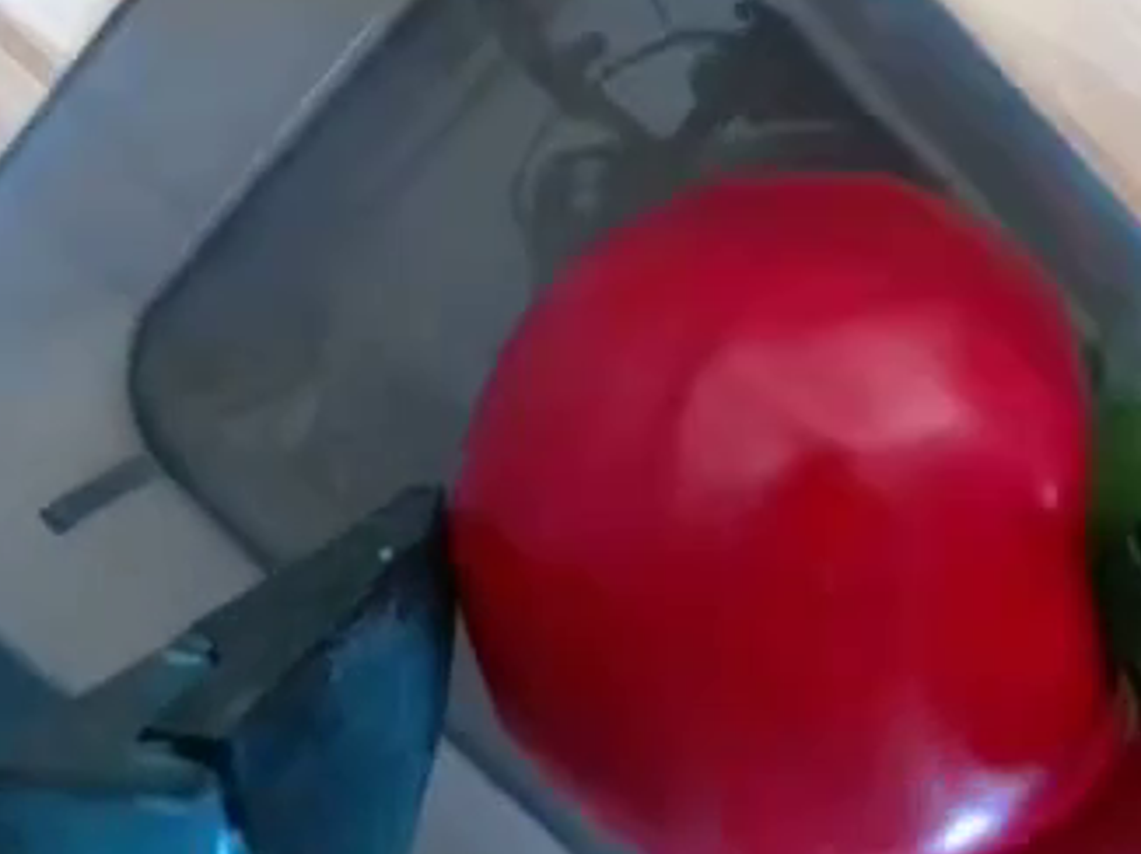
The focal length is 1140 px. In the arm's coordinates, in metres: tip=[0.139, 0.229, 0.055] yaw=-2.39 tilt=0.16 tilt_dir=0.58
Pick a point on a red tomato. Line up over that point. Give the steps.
Red tomato: at (775, 530)
Where the gripper would land: (828, 547)
Error right in the image ≈ -0.004 m
Error up in the image ≈ 0.012 m
Image right, in the arm's axes = (cos(yaw), sin(yaw)) = (cos(-2.39), sin(-2.39)) = (-0.731, -0.683)
Image up, in the arm's axes = (-sin(yaw), cos(yaw)) = (0.683, -0.731)
Move = error right * image right + error up * image up = -0.004 * (-0.731, -0.683) + 0.012 * (0.683, -0.731) = (0.011, -0.006) m
New position = tip + move = (0.139, 0.229) + (0.011, -0.006) = (0.150, 0.223) m
Length of the move = sqrt(0.011^2 + (-0.006)^2) = 0.013 m
Lined up before moving (within 0.02 m)? 0.013 < 0.02, so yes
